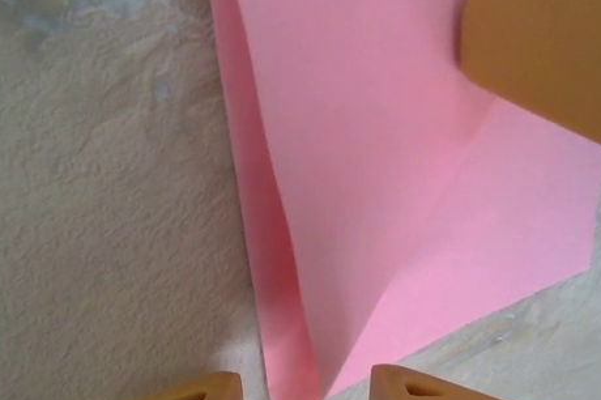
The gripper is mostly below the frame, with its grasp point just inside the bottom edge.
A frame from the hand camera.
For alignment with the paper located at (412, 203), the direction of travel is right.
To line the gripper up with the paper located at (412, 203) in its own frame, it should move 22 mm right and 26 mm up.
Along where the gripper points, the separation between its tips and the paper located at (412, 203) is 24 mm.
